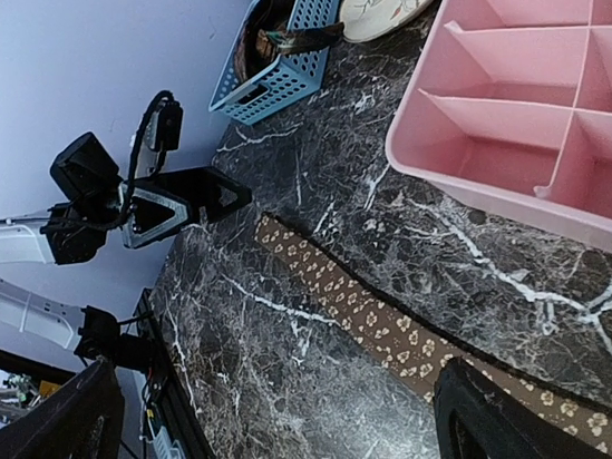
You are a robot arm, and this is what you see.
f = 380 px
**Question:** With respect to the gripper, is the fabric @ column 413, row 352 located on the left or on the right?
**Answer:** Right.

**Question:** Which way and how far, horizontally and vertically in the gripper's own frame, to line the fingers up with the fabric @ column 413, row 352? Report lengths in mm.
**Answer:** 98 millimeters right, then 126 millimeters down.

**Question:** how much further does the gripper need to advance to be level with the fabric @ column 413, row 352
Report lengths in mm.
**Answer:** Approximately 114 millimeters.

